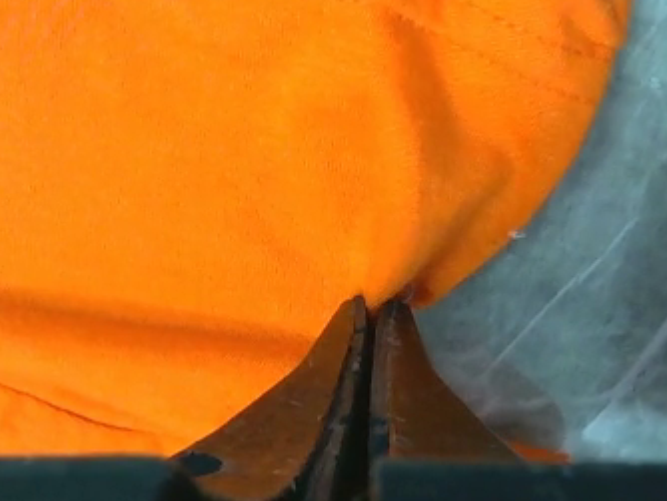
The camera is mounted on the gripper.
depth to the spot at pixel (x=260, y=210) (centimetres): 14.7
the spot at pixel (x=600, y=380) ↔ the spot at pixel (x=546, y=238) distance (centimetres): 3.3
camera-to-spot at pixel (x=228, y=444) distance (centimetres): 8.4
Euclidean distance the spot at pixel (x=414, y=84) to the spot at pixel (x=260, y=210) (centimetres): 3.7
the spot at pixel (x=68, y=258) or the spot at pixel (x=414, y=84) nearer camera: spot at pixel (x=414, y=84)
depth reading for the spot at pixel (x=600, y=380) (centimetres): 15.3
